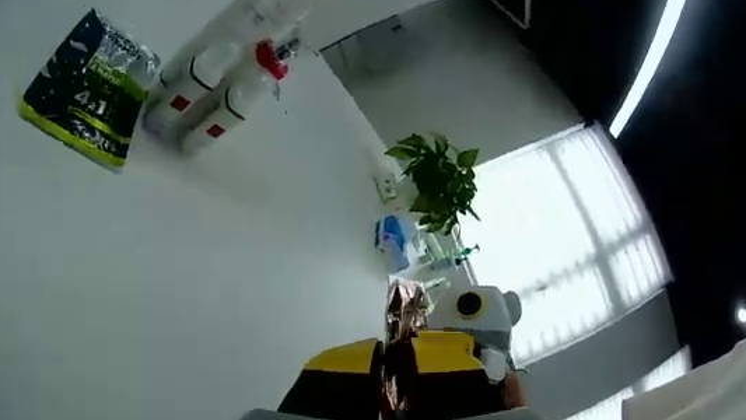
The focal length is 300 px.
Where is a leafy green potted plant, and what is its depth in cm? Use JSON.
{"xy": [438, 175], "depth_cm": 100.2}
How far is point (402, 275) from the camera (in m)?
0.861
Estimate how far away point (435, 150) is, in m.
1.084
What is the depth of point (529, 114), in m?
2.488
